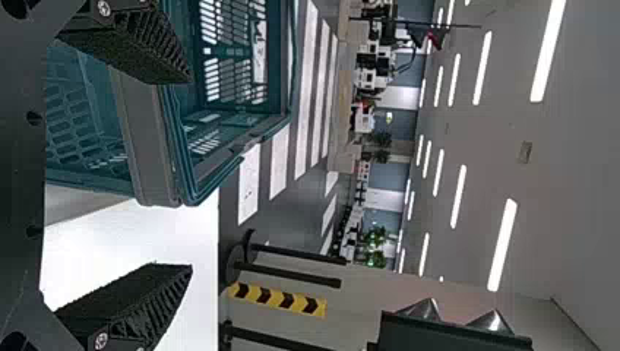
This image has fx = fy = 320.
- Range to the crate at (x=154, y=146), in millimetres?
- ~227 millimetres
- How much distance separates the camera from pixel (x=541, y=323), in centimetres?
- ~239.4 centimetres
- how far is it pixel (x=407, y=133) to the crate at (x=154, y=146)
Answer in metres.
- ~14.179 metres
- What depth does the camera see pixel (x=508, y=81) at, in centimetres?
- ~443.7 centimetres
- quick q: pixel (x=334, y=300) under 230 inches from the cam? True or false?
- True
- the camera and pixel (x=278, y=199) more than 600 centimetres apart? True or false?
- False
